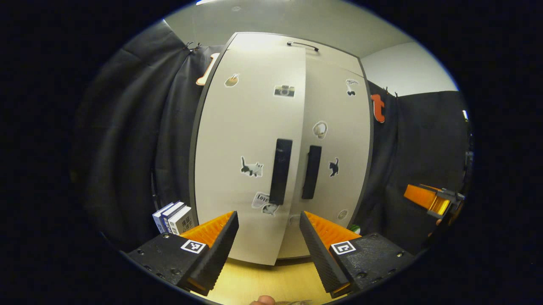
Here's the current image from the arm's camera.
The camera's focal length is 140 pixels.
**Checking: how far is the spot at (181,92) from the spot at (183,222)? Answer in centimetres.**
75.8

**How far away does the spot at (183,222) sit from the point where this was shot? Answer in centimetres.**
39.5

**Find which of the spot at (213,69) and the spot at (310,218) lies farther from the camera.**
spot at (213,69)

